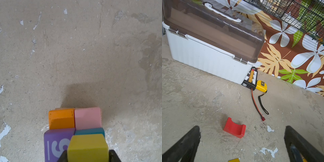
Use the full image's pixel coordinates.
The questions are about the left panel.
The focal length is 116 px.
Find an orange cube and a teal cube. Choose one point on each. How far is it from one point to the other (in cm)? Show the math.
Orange cube: pixel (61, 121), depth ≈ 12.9 cm
Teal cube: pixel (89, 131), depth ≈ 12.0 cm
Offset in the image plane ≈ 3.3 cm
Depth offset = 12.9 − 12.0 = 0.9 cm
Distance = √(offset in the image plane² + depth offset²) = √(3.3² + 0.9²) = 3.4 cm
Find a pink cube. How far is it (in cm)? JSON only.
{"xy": [89, 116], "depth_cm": 12.9}
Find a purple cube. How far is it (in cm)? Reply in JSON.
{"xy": [55, 145], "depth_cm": 11.2}
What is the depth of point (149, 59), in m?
0.18
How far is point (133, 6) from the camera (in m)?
0.19
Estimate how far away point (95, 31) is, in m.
0.18
